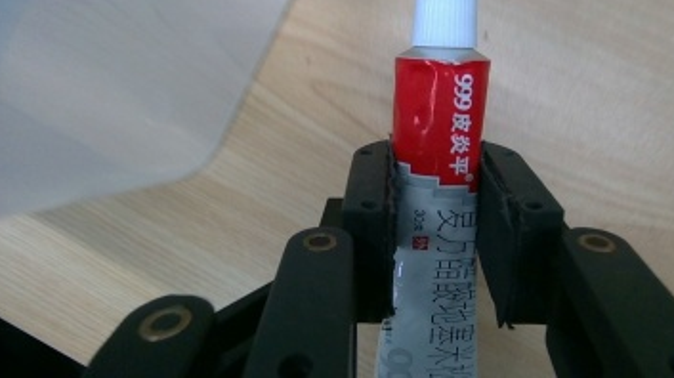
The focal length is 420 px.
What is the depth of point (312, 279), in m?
0.06
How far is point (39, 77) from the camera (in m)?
0.15
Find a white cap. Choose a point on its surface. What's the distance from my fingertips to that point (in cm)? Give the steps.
Where the fingertips would meet: pixel (429, 172), depth ≈ 11.2 cm
White cap: pixel (445, 8), depth ≈ 9.1 cm
Forward = object depth - fingertip depth = 9.1 - 11.2 = -2.1 cm
Right of the fingertips ≈ 0.2 cm
Down from the fingertips ≈ -3.7 cm
Straight-line distance = √(forward² + right² + down²) = √((-2.1)² + 0.2² + (-3.7)²) = 4.3 cm
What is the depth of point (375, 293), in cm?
8.0
